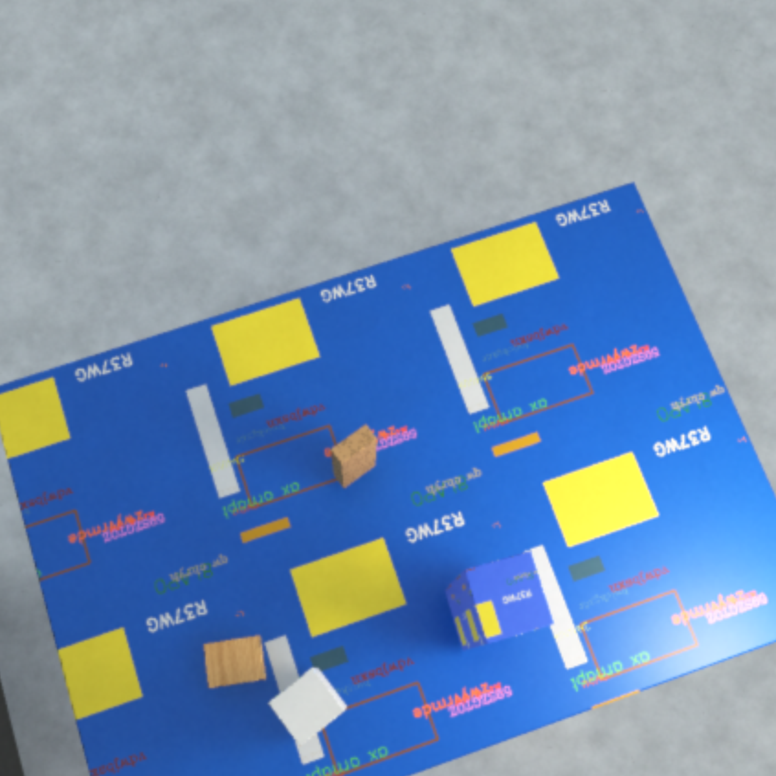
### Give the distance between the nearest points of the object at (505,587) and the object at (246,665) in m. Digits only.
0.190

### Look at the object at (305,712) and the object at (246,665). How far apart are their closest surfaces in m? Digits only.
0.024

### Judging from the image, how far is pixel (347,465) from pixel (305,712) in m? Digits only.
0.227

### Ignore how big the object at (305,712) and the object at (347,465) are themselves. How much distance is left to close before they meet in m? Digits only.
0.182

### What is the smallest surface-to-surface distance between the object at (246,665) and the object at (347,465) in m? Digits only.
0.170

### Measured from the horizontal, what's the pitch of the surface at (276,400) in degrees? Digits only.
0

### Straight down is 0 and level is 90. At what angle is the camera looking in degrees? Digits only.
16

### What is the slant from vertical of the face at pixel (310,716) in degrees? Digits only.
90

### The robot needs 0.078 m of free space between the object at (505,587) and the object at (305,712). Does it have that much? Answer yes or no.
yes

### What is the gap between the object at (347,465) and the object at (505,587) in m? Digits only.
0.144

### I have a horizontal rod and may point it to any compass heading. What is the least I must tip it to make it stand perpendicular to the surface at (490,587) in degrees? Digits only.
90

